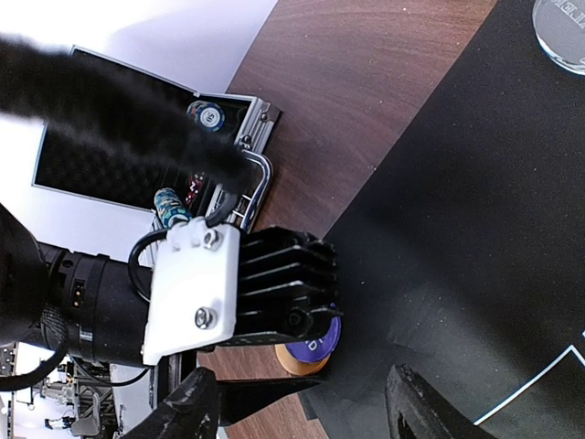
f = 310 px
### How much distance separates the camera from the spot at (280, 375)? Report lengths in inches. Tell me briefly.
8.6 inches, roughly.

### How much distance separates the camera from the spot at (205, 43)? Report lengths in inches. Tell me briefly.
17.4 inches, roughly.

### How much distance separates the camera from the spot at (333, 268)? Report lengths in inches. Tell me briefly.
3.8 inches, roughly.

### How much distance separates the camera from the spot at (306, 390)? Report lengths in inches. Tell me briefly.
7.4 inches, roughly.

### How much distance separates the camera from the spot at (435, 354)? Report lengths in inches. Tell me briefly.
5.3 inches, roughly.

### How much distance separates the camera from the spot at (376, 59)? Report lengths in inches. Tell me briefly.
8.5 inches, roughly.

